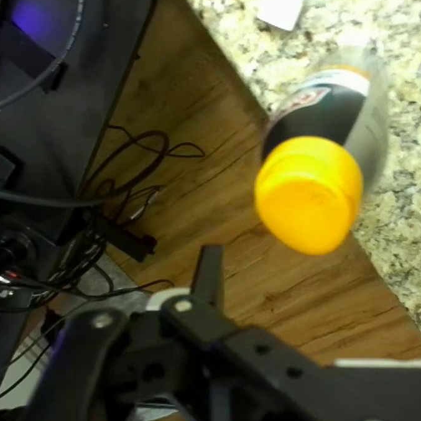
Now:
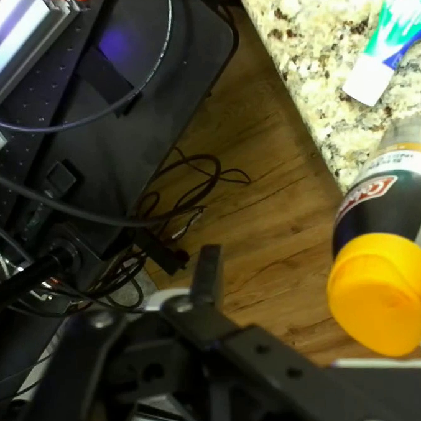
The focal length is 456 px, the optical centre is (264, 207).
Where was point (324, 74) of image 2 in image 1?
[240, 7]
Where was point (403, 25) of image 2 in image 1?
out of view
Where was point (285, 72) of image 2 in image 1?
[200, 10]
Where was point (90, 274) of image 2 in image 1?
[48, 262]
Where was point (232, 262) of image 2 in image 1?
[201, 239]
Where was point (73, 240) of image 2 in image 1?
[24, 230]
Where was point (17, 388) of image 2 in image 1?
out of view
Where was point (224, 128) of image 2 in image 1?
[171, 105]
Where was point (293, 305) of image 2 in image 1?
[266, 272]
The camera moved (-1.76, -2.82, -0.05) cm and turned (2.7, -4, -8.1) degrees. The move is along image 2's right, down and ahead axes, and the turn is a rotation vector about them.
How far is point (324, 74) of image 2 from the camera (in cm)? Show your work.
Same point in image 1: (240, 7)
Lens distortion: small
With the camera's turn undone = (240, 7) rotated by (-2.7, 4, 8.1) degrees = (298, 33)
Parallax in y = 33 − 74 = -41 px
Pixels from centre = 33 − 207 = -174 px
Depth = (focal length × move down − pixels from centre × move ahead) ÷ parallax = (456 × (-2.82) − (-174) × (-0.05)) ÷ (-41) = (-1285.92 − 8.7) ÷ (-41) = -1294.62 ÷ (-41) = 31.6 cm
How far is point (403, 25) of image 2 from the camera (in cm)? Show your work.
Same point in image 1: out of view, so can't triangulate
Depth by eye ≈ 26.3 cm
